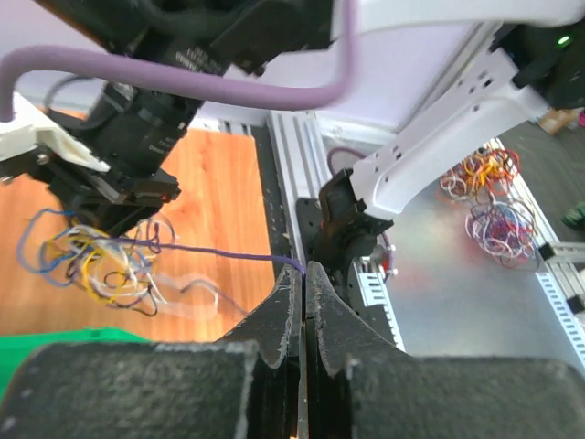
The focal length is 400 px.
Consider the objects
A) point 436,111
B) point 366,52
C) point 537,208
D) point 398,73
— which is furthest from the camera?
point 537,208

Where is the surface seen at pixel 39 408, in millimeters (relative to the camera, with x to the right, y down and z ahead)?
(-20, 15, 31)

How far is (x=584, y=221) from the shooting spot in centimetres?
231.5

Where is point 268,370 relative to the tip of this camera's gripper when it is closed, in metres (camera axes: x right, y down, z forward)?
(-0.007, -0.003, -0.109)

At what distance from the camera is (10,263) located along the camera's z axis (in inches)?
16.91

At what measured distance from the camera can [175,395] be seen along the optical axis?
0.104 ft

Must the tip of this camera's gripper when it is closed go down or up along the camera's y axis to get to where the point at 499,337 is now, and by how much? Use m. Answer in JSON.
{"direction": "down", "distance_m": 0.163}

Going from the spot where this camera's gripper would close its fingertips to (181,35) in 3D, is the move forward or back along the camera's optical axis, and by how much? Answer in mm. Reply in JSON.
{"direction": "forward", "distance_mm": 84}

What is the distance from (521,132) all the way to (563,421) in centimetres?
333.9

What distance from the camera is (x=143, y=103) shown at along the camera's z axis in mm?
253

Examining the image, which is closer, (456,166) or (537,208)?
(456,166)

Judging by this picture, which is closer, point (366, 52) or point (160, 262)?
point (160, 262)

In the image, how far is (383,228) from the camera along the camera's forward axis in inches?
18.03

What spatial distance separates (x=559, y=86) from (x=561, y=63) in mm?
19

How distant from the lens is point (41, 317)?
410mm

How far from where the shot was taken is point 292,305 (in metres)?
0.099

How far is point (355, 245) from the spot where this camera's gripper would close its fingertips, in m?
0.319

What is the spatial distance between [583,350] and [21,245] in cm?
83.3

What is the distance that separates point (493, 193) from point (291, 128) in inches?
15.78

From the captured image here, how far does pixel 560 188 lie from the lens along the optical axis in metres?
2.567

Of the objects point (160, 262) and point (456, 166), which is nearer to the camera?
point (160, 262)

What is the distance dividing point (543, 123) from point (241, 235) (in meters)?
3.309

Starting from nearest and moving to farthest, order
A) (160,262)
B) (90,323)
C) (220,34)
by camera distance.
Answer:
(220,34), (90,323), (160,262)

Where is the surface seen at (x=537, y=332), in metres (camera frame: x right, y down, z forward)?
(0.403, 0.185, 0.626)

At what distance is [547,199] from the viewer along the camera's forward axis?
2.428 metres

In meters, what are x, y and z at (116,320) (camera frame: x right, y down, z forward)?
(-0.190, 0.109, 0.432)

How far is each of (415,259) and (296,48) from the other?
46.5cm
